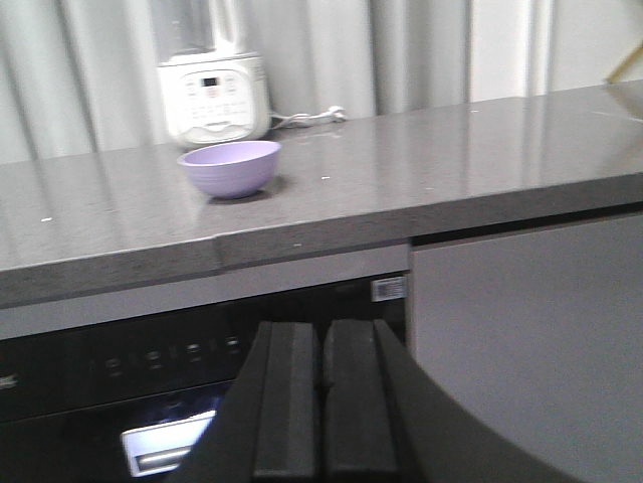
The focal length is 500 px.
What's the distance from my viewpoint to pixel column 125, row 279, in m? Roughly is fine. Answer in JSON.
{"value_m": 0.55}

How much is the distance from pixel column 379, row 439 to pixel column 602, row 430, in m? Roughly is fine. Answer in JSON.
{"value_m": 0.84}

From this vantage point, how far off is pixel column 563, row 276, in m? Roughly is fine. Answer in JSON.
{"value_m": 0.64}

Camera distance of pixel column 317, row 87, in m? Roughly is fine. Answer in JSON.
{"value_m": 1.16}

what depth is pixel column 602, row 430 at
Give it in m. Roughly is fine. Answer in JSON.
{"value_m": 0.75}

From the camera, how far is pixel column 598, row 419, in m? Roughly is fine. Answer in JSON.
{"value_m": 0.74}

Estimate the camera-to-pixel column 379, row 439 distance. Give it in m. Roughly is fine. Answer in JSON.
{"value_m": 0.08}

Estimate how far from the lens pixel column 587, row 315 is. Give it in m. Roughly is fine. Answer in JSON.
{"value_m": 0.67}

